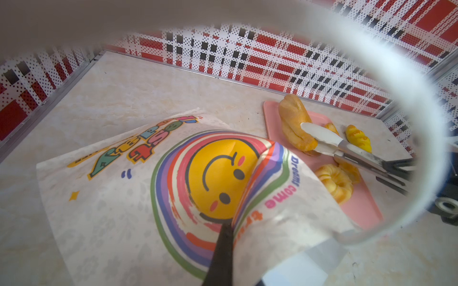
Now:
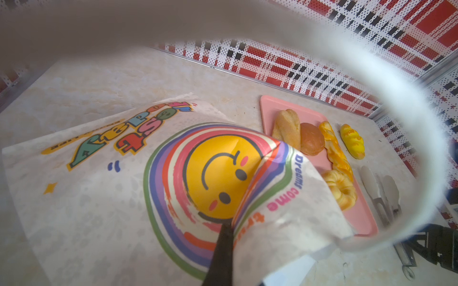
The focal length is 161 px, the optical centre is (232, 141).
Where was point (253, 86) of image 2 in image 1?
[256, 93]
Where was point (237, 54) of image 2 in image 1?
[240, 64]
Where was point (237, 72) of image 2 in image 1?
[240, 81]
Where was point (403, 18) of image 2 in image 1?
[401, 19]
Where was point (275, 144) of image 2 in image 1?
[271, 143]
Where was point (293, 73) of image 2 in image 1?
[295, 78]
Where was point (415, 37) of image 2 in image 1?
[416, 35]
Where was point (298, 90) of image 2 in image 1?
[301, 94]
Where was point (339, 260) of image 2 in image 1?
[348, 260]
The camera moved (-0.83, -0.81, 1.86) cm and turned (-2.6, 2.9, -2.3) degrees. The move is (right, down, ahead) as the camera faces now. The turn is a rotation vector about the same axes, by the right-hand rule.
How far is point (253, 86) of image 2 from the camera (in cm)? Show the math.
Match in image 1: (256, 93)
Lens distortion: small
Corrected for the turn = (256, 93) rotated by (2.6, -2.9, 2.3) degrees = (250, 86)
Parallax in x = 250 − 253 = -3 px, too small to triangulate
Estimated depth ≈ 55.2 cm
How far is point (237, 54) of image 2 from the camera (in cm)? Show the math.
Match in image 1: (240, 64)
Lens distortion: small, but non-square pixels can throw off triangulation
Estimated depth ≈ 56.4 cm
